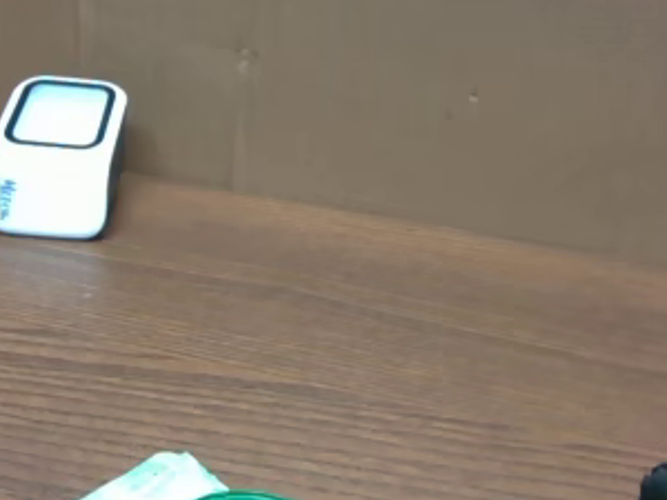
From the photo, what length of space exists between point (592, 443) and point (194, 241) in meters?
0.310

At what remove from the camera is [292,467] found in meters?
0.355

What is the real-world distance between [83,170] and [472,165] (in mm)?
314

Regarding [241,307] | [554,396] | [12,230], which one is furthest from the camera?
[12,230]

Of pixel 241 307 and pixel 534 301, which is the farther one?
pixel 534 301

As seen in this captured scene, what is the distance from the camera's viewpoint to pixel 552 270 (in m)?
0.591

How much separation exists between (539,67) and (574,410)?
0.911 ft

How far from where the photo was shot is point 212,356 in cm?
42.6

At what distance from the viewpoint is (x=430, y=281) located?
0.547 m

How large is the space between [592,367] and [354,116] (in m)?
0.276

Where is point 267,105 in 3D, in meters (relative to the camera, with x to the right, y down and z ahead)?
(-0.057, -0.124, 0.616)

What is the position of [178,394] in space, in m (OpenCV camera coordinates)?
(-0.085, 0.078, 0.390)

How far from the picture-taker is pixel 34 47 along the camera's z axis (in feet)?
2.051

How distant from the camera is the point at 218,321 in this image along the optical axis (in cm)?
45.8

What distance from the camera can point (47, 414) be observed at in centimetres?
36.1

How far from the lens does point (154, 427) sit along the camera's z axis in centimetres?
36.4

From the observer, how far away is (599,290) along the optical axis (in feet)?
1.869

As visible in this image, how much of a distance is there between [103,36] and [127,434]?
38.9 cm

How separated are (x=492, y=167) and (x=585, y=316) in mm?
151

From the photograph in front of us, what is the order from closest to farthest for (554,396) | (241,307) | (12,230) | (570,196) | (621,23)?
1. (554,396)
2. (241,307)
3. (12,230)
4. (621,23)
5. (570,196)

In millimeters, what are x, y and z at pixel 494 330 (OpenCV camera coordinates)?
(108, 54, 497)

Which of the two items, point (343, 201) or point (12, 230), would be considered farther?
point (343, 201)

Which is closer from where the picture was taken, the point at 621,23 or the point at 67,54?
the point at 621,23
